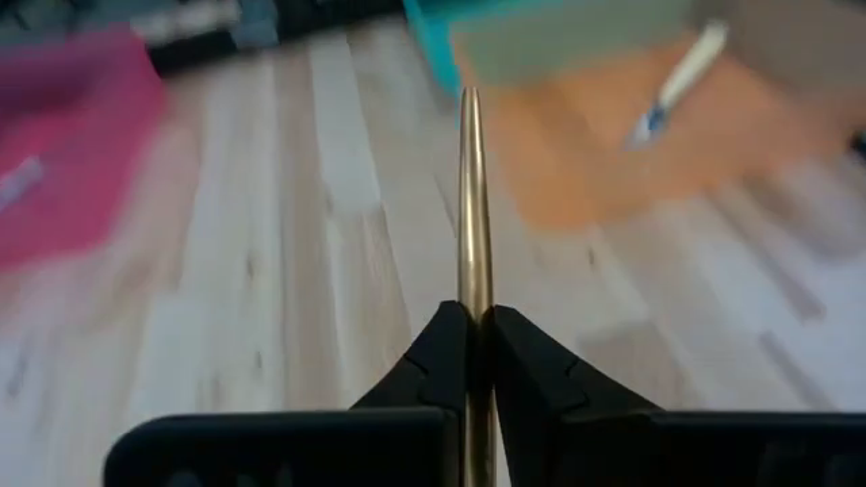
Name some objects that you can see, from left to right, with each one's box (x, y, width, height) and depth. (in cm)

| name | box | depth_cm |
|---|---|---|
| pink sheet | [0, 30, 165, 239] | 48.5 |
| orange sheet | [482, 35, 366, 195] | 34.4 |
| white and blue brush | [626, 20, 102, 129] | 36.6 |

